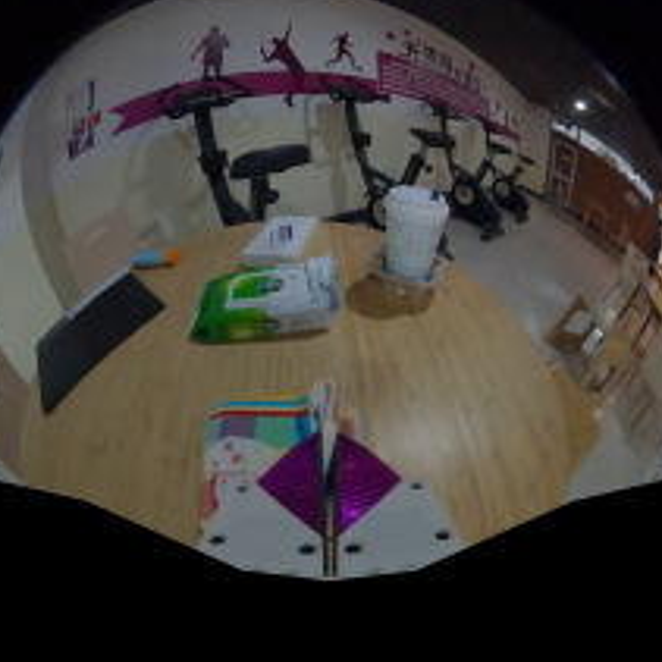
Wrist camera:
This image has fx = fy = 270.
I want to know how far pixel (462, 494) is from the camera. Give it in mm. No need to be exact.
203
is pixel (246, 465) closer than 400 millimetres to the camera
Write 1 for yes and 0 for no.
1
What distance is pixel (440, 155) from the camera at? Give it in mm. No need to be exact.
2739
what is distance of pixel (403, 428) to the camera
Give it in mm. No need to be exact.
261
